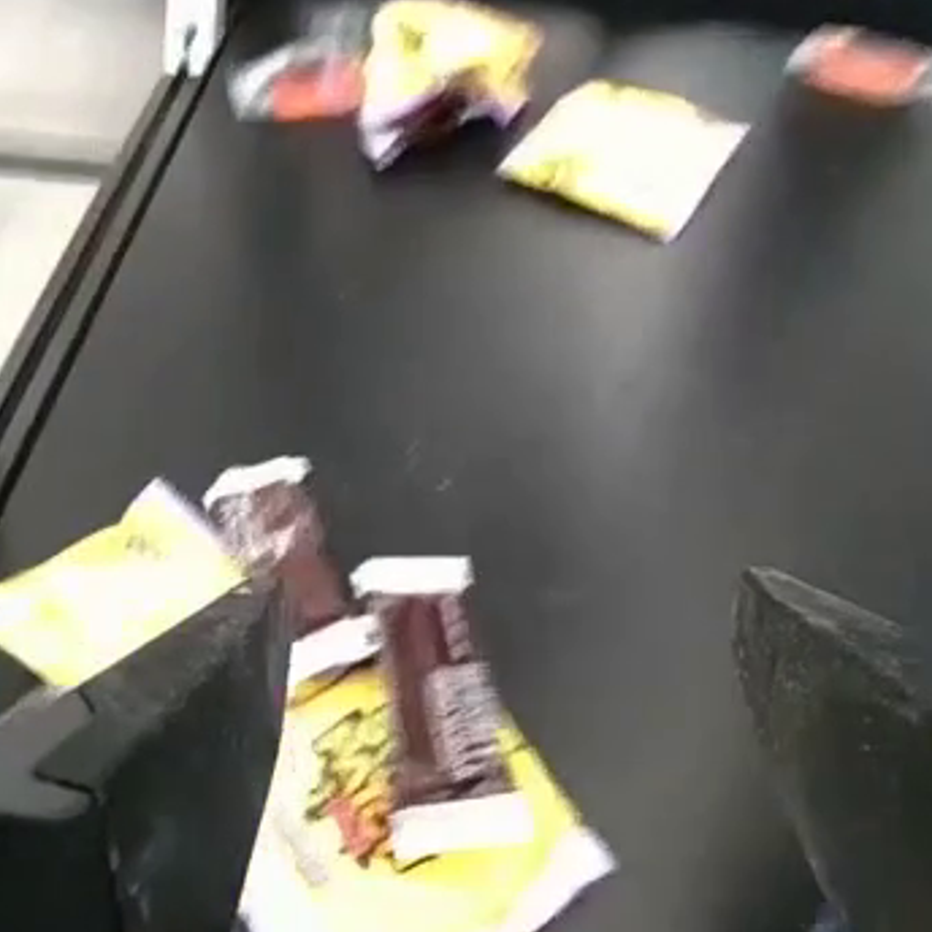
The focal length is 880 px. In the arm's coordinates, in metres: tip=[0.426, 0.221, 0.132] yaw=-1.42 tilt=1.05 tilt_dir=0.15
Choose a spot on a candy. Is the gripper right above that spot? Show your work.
Candy: pixel (383, 724)
Where the gripper would land: (467, 883)
Offset right in the image: about -0.020 m
Offset up in the image: about 0.034 m
Image right, in the arm's axes = (cos(yaw), sin(yaw)) = (cos(-1.42), sin(-1.42)) = (0.150, -0.989)
Image up, in the arm's axes = (-sin(yaw), cos(yaw)) = (0.989, 0.150)
Move = offset right * image right + offset up * image up = -0.020 * (0.150, -0.989) + 0.034 * (0.989, 0.150) = (0.031, 0.025) m
New position = tip + move = (0.426, 0.221) + (0.031, 0.025) = (0.457, 0.246) m
Distance to move = sqrt(0.031^2 + 0.025^2) = 0.040 m
Lined up (within 0.02 m)? 0.040 >= 0.02, so no
